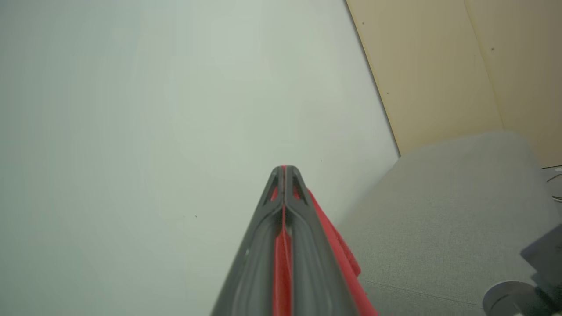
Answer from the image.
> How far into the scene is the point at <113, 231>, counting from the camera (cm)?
41.9
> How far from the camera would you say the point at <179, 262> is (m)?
0.490
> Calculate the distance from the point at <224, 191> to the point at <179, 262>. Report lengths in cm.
20.4
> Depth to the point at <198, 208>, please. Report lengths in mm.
545
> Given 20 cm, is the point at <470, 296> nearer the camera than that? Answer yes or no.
no
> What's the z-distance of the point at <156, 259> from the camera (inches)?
18.1
